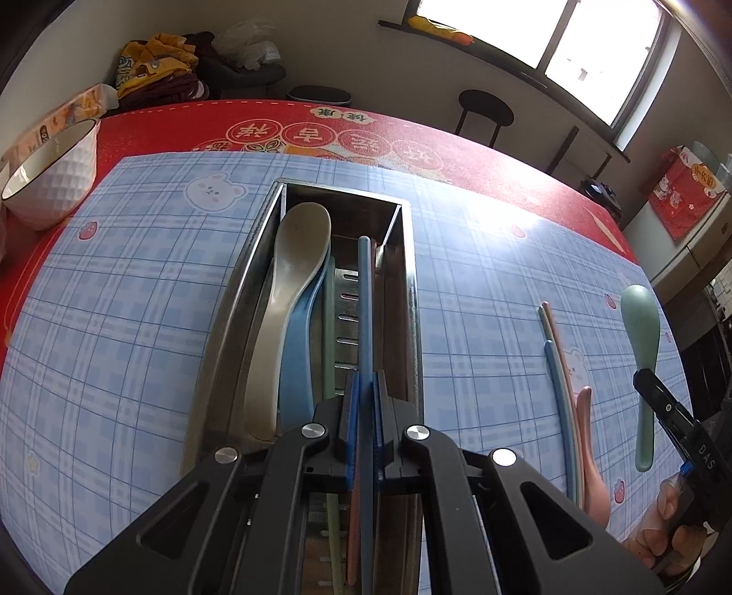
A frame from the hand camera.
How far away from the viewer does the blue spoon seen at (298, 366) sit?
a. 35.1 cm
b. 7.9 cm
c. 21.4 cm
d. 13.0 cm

d. 13.0 cm

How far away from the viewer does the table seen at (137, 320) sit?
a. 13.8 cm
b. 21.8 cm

a. 13.8 cm

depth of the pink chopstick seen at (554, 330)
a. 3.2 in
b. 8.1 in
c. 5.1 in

b. 8.1 in

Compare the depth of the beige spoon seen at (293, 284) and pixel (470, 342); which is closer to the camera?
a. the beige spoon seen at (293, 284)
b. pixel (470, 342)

a. the beige spoon seen at (293, 284)

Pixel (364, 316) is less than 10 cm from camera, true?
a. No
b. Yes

a. No

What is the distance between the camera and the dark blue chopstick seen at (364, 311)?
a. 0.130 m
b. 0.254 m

a. 0.130 m

